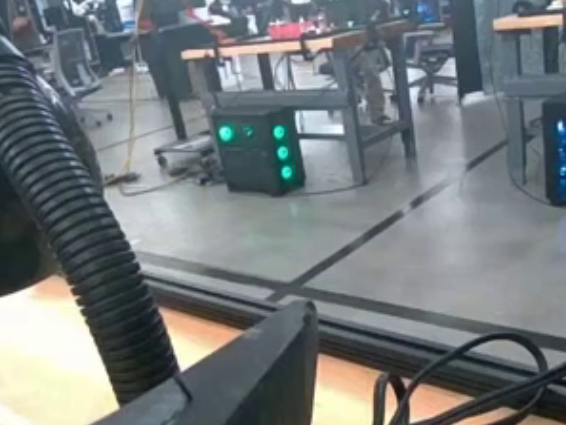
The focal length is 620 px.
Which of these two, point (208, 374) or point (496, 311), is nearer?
point (208, 374)

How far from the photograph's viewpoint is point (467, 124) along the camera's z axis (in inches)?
153.05

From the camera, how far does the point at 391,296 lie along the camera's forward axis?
2007mm

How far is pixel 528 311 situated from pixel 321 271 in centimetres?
80.7

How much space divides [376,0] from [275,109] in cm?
73.2

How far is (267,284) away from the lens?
2.270 metres

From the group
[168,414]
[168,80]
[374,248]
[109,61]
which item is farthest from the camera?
[109,61]

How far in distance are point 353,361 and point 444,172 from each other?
9.247 feet

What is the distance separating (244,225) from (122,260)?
2728mm

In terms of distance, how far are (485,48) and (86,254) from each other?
3.821 metres

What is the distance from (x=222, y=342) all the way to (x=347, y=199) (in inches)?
99.88

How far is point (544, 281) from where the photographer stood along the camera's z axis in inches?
73.88

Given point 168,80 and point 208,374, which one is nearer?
point 208,374

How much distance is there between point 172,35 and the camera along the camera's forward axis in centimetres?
337.0

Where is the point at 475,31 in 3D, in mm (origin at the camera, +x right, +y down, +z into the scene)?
(1171, -1103, 3656)

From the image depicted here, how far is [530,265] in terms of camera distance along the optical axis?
6.541 ft

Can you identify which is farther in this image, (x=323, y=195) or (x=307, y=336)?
(x=323, y=195)

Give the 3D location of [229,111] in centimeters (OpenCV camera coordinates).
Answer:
(-24.5, -49.6, 317.6)

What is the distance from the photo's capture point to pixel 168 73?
137.40 inches

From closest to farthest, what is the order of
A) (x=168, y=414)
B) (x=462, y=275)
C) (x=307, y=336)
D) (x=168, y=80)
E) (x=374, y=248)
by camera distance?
1. (x=168, y=414)
2. (x=307, y=336)
3. (x=462, y=275)
4. (x=374, y=248)
5. (x=168, y=80)

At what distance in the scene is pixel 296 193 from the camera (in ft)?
10.627

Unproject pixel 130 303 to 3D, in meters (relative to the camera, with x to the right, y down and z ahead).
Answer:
(-0.044, 0.027, 0.192)

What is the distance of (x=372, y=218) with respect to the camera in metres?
2.715
